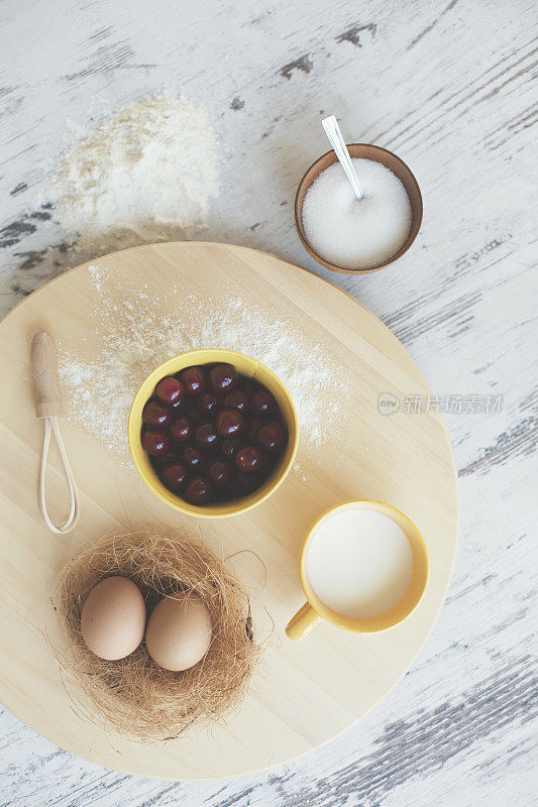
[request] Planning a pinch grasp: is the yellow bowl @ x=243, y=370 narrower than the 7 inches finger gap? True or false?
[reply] true
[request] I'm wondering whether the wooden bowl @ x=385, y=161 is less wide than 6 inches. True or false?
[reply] true
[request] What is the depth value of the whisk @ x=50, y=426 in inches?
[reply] 22.7 inches
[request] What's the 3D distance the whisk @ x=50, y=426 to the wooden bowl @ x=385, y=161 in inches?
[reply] 12.4 inches
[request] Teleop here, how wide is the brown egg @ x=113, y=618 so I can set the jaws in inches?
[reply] 1.7 inches
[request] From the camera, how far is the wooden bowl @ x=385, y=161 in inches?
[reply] 24.2 inches
